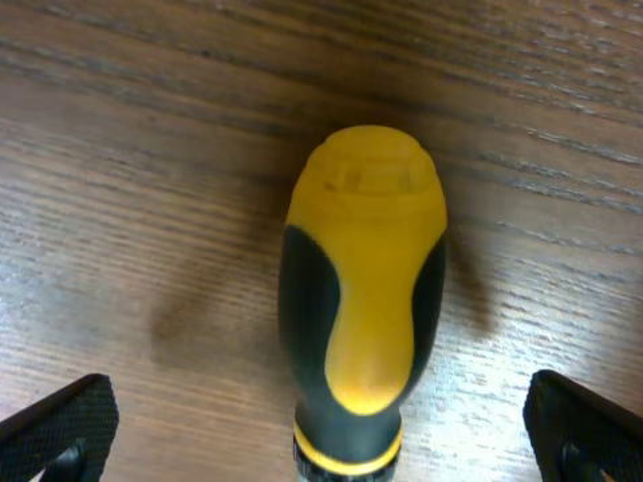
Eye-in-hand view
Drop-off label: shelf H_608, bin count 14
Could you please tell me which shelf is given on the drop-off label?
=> Shelf H_608
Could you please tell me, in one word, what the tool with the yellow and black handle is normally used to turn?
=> Screws
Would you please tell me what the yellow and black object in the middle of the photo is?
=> A screwdriver handle
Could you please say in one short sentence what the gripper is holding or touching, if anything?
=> The gripper isn't holding or touching anything.
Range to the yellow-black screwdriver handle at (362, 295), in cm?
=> ~6.7 centimeters
